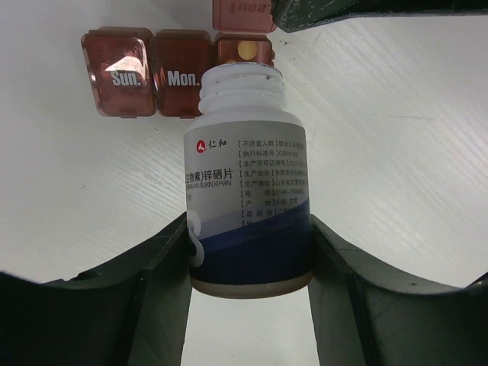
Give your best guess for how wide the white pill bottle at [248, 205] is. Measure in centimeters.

4.5 cm

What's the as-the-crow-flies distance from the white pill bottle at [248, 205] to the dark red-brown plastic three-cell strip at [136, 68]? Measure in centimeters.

8.8 cm

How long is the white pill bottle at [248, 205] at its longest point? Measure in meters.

0.082 m

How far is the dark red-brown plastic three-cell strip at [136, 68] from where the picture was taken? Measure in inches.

5.4 in

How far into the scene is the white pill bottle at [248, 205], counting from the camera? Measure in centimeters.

9.9 cm

